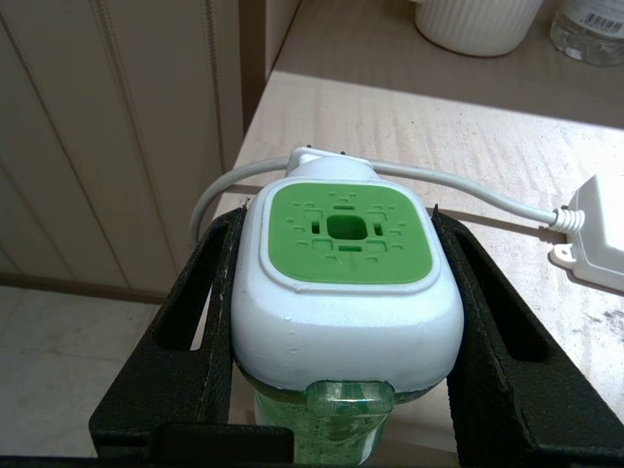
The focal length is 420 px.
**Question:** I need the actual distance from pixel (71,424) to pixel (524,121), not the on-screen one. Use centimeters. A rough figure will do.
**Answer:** 94

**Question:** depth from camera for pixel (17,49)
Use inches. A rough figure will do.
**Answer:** 20

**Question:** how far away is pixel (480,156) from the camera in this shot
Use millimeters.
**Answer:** 262

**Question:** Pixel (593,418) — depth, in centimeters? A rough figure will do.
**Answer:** 7

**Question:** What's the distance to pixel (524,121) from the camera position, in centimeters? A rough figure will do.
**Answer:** 29

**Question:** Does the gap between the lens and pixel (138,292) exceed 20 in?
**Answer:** Yes.

